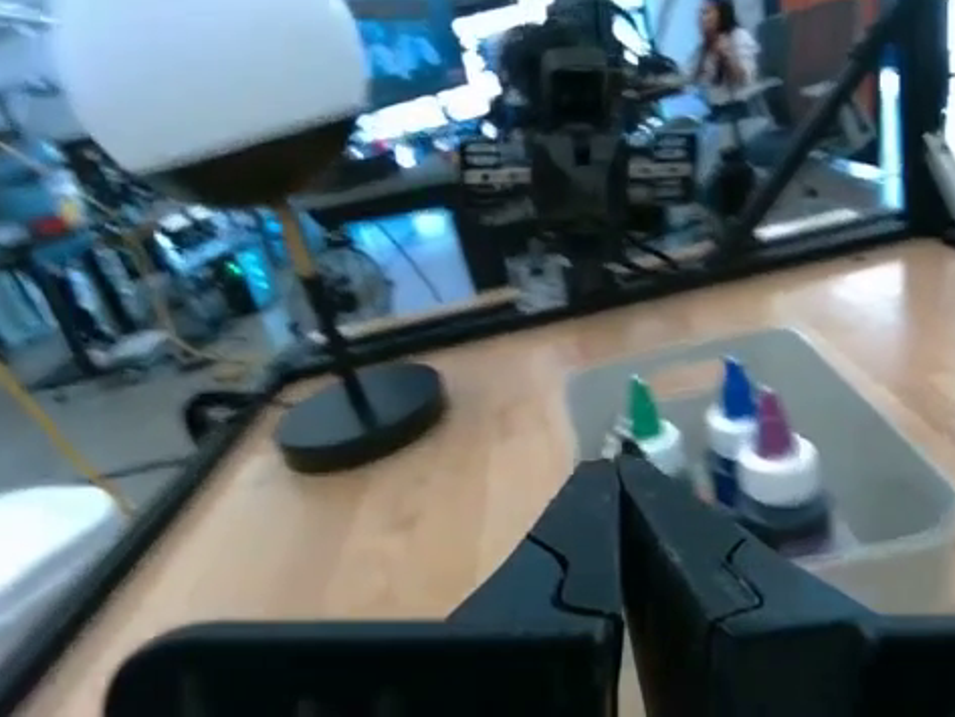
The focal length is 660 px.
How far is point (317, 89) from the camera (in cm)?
44.6
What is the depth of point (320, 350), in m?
0.771
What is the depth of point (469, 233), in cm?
114.6
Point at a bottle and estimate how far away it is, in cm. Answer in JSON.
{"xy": [731, 415], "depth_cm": 26.9}
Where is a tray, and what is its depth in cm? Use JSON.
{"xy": [885, 562], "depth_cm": 21.8}
